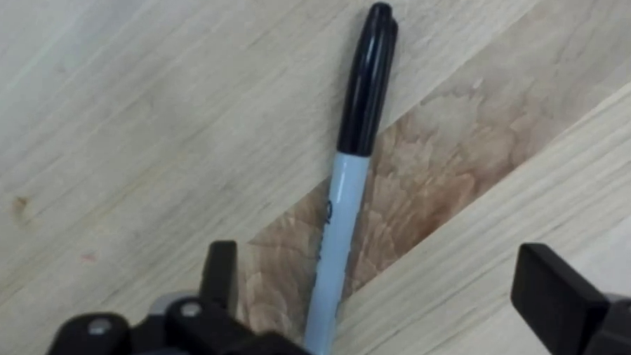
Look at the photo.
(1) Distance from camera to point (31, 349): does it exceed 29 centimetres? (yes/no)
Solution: No.
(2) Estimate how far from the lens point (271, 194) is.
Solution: 19.1 centimetres.
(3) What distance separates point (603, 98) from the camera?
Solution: 19.5 centimetres.
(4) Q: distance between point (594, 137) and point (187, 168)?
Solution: 15.0 centimetres.
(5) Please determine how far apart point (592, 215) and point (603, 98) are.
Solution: 4.4 centimetres.
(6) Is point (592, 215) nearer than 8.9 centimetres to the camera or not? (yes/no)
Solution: No.
